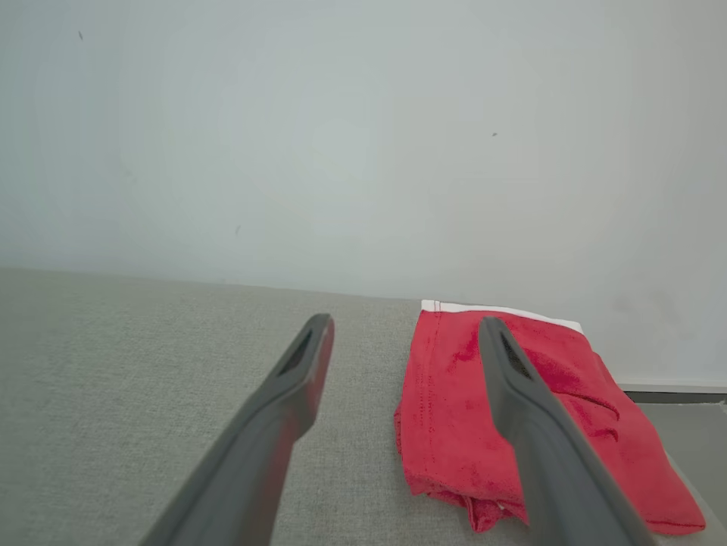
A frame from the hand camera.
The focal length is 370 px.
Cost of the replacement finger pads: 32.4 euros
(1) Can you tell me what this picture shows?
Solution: Two gripper fingers reach over a grey surface where a loosely folded piece of red fabric with a white edge lies near a pale wall.
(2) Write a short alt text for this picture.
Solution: Gripper above crumpled red fabric
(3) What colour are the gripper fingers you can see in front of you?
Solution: The gripper fingers are dark grey.
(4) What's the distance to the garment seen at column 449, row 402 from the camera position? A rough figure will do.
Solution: 22 cm.
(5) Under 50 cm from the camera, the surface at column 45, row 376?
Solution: Yep.
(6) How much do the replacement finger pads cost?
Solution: 32.4 euros
